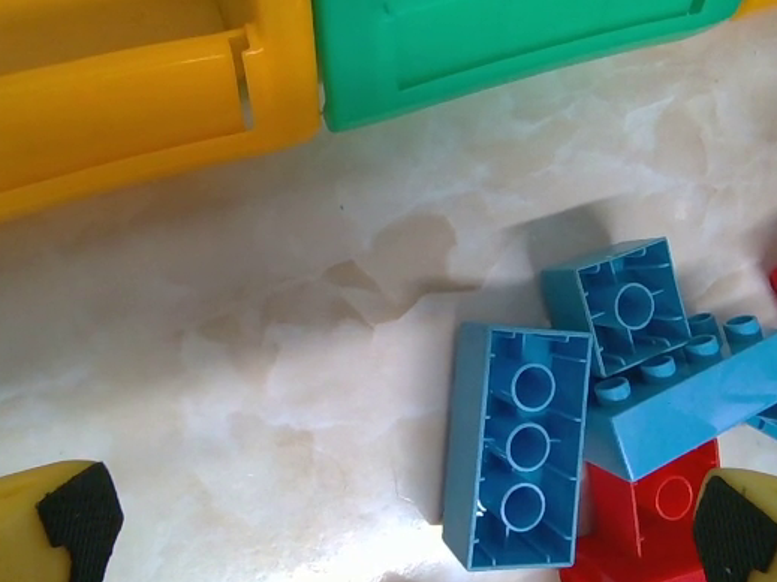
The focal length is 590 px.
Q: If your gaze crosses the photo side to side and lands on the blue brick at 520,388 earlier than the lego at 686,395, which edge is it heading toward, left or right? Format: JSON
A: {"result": "right"}
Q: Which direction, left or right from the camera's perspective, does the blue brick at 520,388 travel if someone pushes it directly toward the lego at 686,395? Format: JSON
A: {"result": "right"}
